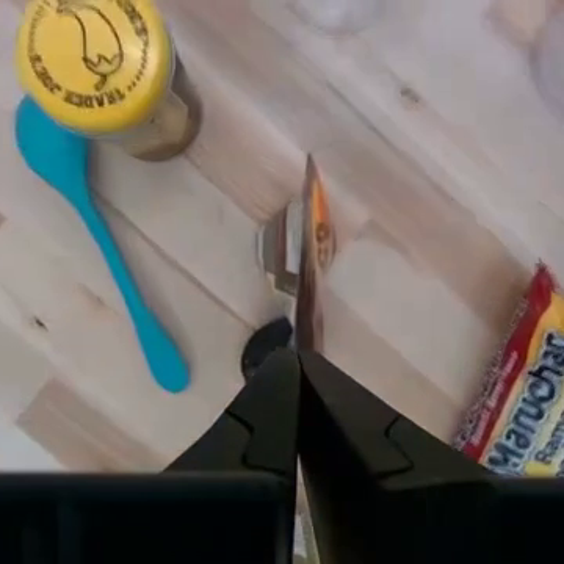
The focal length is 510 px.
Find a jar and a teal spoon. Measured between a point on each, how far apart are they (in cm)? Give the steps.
Jar: pixel (102, 75), depth ≈ 15.9 cm
Teal spoon: pixel (50, 146), depth ≈ 25.6 cm
Difference across the image ≈ 5.5 cm
Depth difference = 25.6 - 15.9 = 9.7 cm
Total distance = √(difference across the image² + depth difference²) = √(5.5² + 9.7²) = 11.2 cm
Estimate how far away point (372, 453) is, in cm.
6.3
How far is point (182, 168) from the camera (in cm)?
26.9
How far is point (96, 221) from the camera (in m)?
0.26
